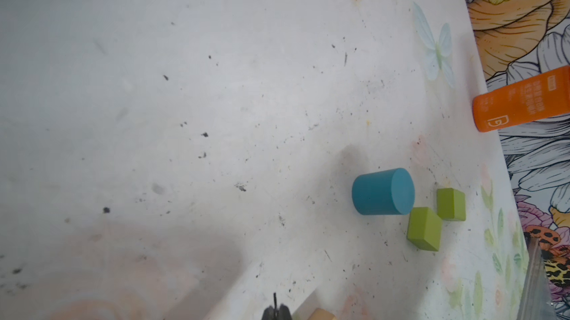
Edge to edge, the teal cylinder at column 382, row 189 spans 28 mm.
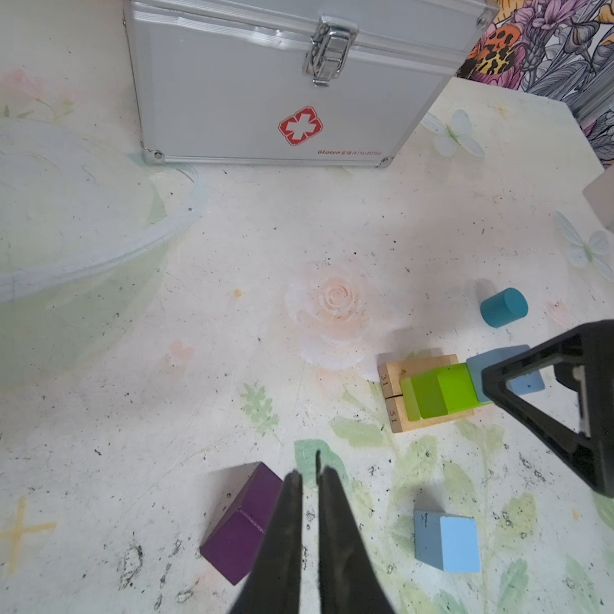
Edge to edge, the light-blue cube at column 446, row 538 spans 41 mm.
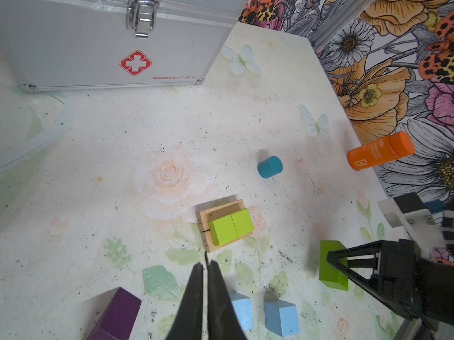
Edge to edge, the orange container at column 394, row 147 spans 50 mm.
